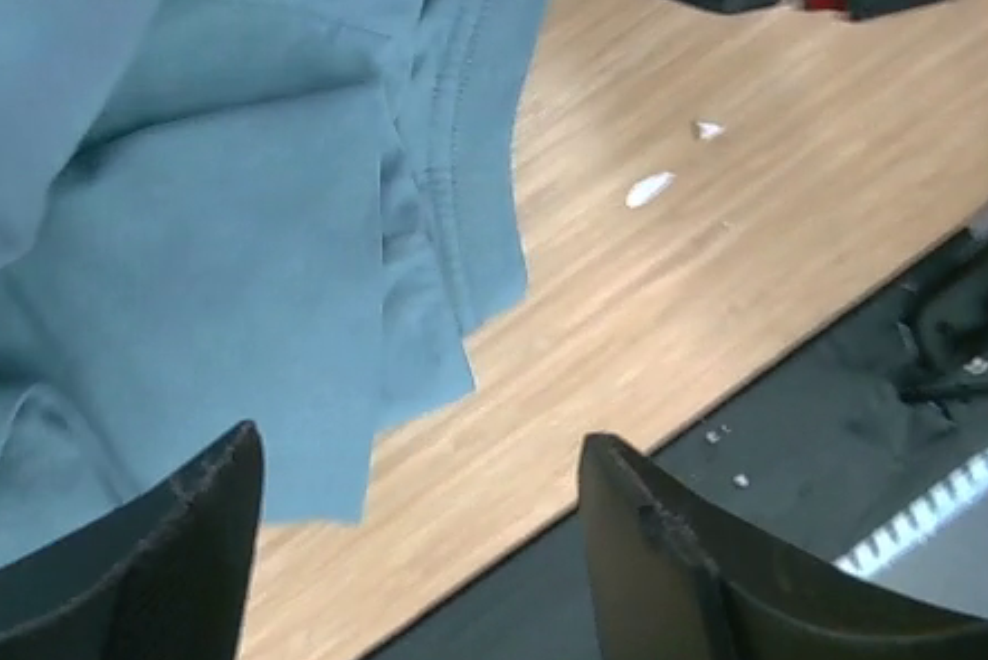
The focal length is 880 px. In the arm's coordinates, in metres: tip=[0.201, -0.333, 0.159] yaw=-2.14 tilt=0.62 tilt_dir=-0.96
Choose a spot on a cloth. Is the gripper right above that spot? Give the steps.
Cloth: pixel (273, 240)
Going straight down, the gripper lands at: (319, 268)
Offset right in the picture ≈ -0.013 m
Offset up in the picture ≈ 0.009 m
Picture right, in the arm's axes = (cos(yaw), sin(yaw)) = (cos(-2.14), sin(-2.14)) = (-0.539, -0.842)
Picture up, in the arm's axes = (-sin(yaw), cos(yaw)) = (0.842, -0.539)
Move = offset right × picture right + offset up × picture up = -0.013 × (-0.539, -0.842) + 0.009 × (0.842, -0.539) = (0.015, 0.006) m
New position = tip + move = (0.201, -0.333) + (0.015, 0.006) = (0.216, -0.327) m
Length of the move = √(0.015² + 0.006²) = 0.016 m
Lined up (within 0.02 m)? 0.016 < 0.02, so yes
